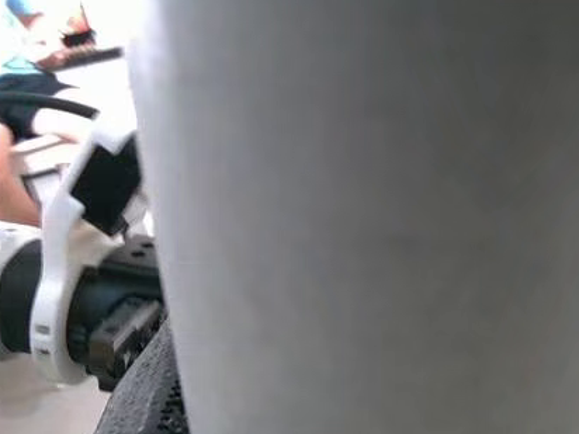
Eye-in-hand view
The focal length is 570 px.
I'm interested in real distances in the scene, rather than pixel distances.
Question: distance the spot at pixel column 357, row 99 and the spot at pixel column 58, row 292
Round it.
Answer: The estimated distance from the spot at pixel column 58, row 292 to the spot at pixel column 357, row 99 is 20 cm.

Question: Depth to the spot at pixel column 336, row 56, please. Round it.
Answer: The camera sees the spot at pixel column 336, row 56 at a depth of 4 cm.

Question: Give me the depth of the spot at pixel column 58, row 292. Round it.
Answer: The distance from the camera to the spot at pixel column 58, row 292 comes out to 22 cm.

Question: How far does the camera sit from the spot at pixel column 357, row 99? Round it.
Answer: From the viewpoint of this photo, the spot at pixel column 357, row 99 is 4 cm away.

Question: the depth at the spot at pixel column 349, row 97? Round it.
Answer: Judging by eye, the spot at pixel column 349, row 97 is 4 cm from the camera.

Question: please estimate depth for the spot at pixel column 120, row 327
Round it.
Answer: The depth of the spot at pixel column 120, row 327 is 21 cm.

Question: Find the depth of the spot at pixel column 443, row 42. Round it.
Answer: The distance from the camera to the spot at pixel column 443, row 42 is 4 cm.

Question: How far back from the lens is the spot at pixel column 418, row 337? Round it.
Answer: From the lens, the spot at pixel column 418, row 337 is about 5 cm away.

